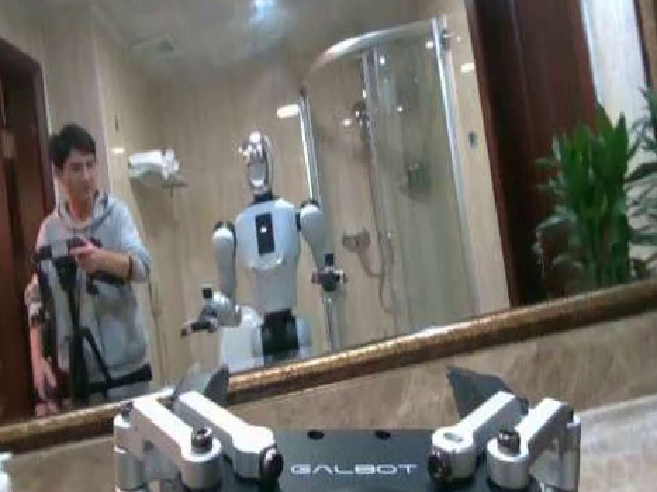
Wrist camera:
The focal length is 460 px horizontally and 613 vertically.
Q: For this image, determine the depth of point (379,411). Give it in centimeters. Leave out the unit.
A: 93.1
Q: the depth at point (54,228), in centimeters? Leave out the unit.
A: 193.2
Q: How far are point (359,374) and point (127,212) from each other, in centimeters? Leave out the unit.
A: 154.5
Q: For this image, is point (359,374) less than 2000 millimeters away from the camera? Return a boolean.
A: True
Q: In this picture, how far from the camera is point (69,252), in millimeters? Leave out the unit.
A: 1893
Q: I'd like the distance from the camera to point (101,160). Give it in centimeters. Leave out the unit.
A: 240.3
